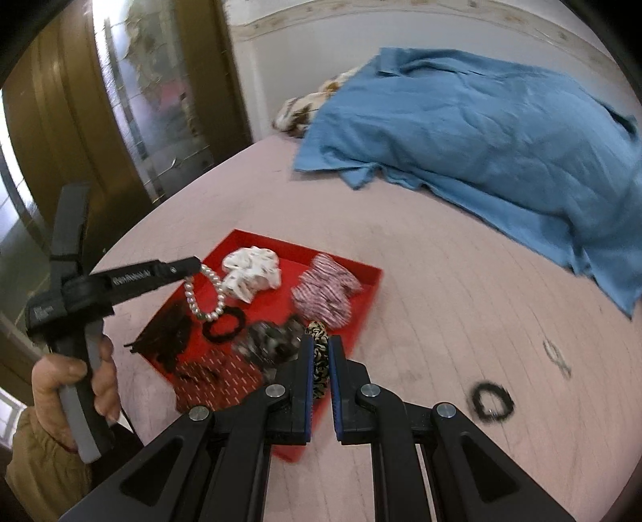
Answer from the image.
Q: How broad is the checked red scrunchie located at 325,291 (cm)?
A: 7.2
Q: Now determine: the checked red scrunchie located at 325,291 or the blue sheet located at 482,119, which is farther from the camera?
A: blue sheet
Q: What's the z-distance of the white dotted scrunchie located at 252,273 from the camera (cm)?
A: 28.0
